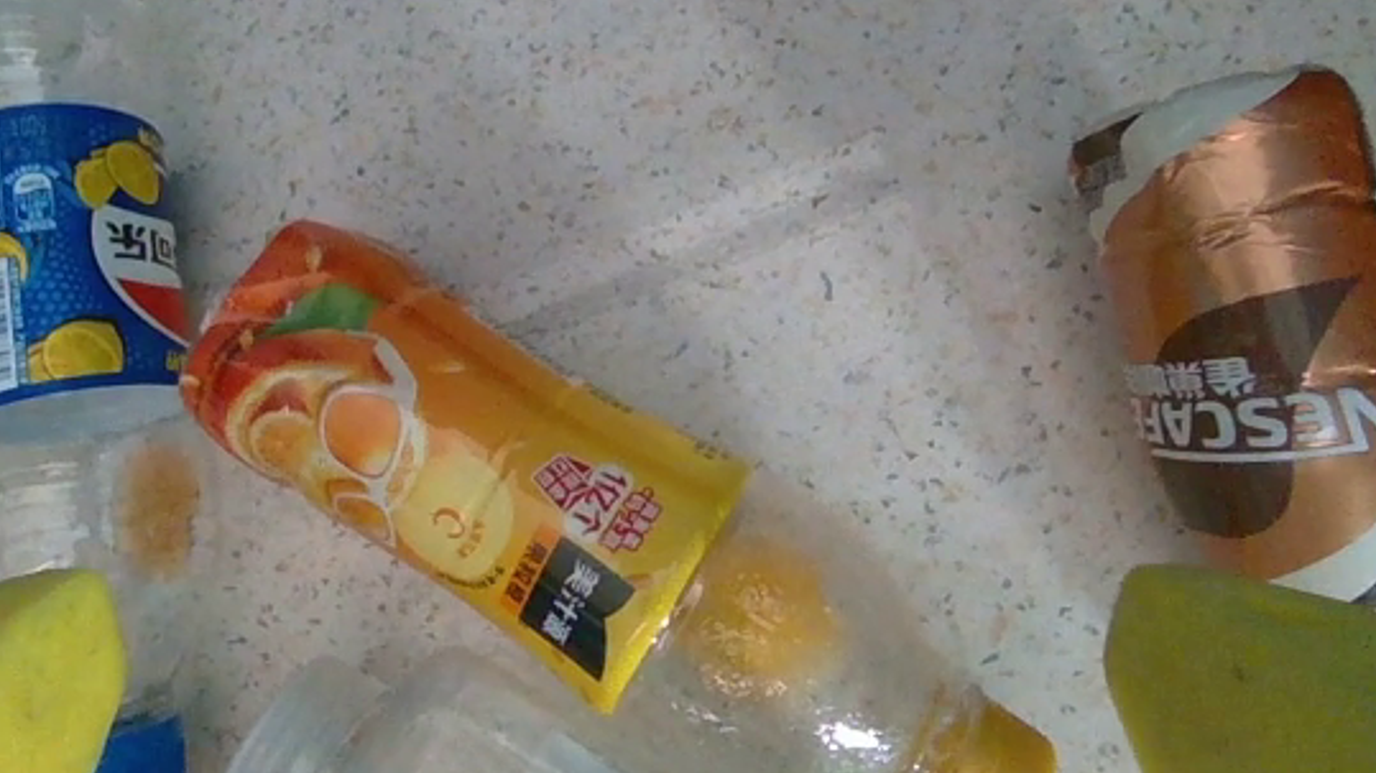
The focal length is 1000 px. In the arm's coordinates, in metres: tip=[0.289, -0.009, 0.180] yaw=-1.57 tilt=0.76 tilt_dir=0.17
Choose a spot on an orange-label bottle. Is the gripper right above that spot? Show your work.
Orange-label bottle: pixel (568, 511)
Going straight down, the gripper lands at: (696, 579)
Error right in the picture ≈ -0.026 m
Error up in the picture ≈ 0.013 m
Picture right, in the arm's axes = (cos(yaw), sin(yaw)) = (cos(-1.57), sin(-1.57)) = (0.001, -1.000)
Picture up, in the arm's axes = (-sin(yaw), cos(yaw)) = (1.000, 0.001)
Move = error right × picture right + error up × picture up = -0.026 × (0.001, -1.000) + 0.013 × (1.000, 0.001) = (0.013, 0.026) m
Goal = tip + move = (0.289, -0.009) + (0.013, 0.026) = (0.302, 0.017) m
Distance to move = √(0.013² + 0.026²) = 0.029 m
Lined up (within 0.02 m)? 0.029 ≥ 0.02, so no
